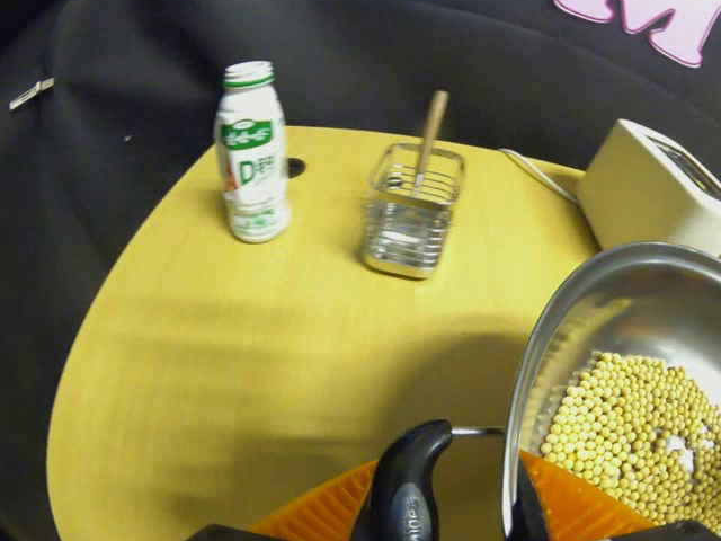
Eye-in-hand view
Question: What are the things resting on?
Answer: a yellow tabletop

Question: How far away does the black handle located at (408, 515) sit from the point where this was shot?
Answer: 0.081 m

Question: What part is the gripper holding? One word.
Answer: Handle

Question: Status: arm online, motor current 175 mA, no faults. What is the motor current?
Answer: 175 mA

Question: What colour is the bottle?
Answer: white and green

